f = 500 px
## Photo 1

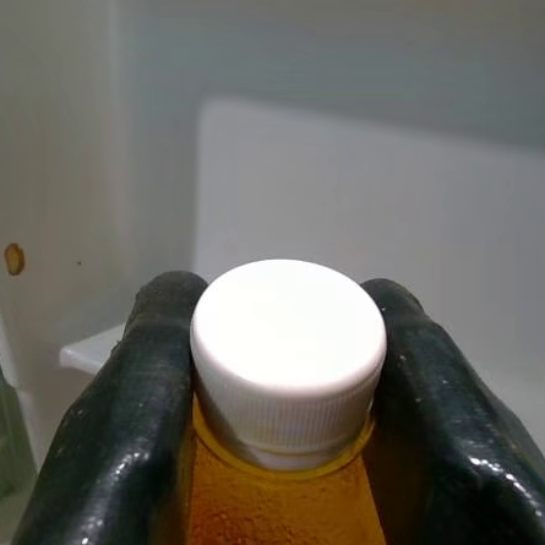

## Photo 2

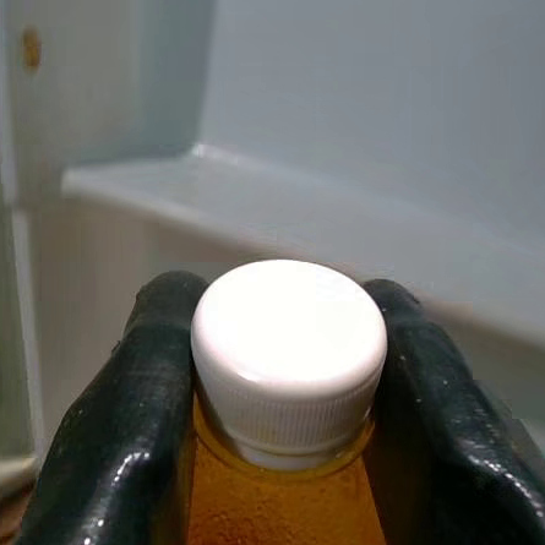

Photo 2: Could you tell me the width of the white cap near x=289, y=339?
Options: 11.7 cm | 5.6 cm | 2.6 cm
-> 2.6 cm
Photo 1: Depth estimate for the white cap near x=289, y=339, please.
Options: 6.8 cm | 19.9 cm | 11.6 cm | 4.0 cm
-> 6.8 cm
